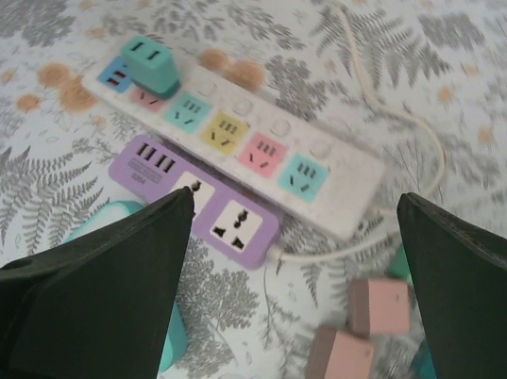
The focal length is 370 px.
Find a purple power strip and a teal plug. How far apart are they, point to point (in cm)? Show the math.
Purple power strip: pixel (237, 226), depth ≈ 31.0 cm
Teal plug: pixel (149, 59), depth ≈ 31.3 cm
Difference across the image ≈ 16.0 cm
Depth difference = 31.3 − 31.0 = 0.3 cm
Total distance = √(difference across the image² + depth difference²) = √(16.0² + 0.3²) = 16.0 cm
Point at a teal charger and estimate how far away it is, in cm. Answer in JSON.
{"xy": [115, 210], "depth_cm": 29.4}
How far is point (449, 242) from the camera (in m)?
0.098
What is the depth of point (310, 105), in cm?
38.5
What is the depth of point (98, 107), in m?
0.385
